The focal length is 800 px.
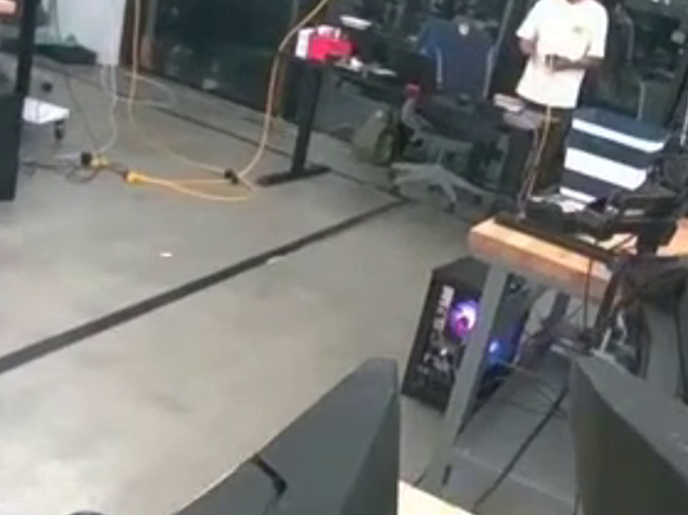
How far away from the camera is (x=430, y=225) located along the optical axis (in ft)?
15.161

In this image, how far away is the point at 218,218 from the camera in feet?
13.102

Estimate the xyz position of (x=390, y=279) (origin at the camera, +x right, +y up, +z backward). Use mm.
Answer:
(227, -103, -3743)

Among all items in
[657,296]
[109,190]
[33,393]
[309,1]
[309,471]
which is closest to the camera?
[309,471]

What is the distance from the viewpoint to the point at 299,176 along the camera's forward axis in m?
4.923

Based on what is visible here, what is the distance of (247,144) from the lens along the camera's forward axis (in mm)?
5225

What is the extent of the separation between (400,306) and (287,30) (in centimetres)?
260.1

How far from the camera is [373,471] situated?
0.259 feet

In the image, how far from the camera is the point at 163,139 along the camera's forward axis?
499.9 centimetres

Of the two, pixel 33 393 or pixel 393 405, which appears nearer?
pixel 393 405

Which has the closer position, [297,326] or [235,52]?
[297,326]

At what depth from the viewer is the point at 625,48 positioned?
13.993 ft

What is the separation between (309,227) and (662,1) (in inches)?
90.84

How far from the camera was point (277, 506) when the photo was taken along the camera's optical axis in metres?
0.066

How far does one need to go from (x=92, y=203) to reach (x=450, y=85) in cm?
200.0

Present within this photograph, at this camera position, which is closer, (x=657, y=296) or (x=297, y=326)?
(x=657, y=296)

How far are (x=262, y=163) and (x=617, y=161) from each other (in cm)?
280.7

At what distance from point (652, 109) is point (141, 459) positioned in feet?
10.605

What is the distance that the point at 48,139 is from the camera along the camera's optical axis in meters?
4.383

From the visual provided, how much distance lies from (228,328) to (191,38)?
328.9 cm

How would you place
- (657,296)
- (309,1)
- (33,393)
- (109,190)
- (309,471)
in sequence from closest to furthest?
1. (309,471)
2. (657,296)
3. (33,393)
4. (109,190)
5. (309,1)

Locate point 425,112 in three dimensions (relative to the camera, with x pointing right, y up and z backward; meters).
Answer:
(0.467, 0.823, -4.497)

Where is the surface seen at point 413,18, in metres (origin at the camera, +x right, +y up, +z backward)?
(0.435, 1.480, -4.918)
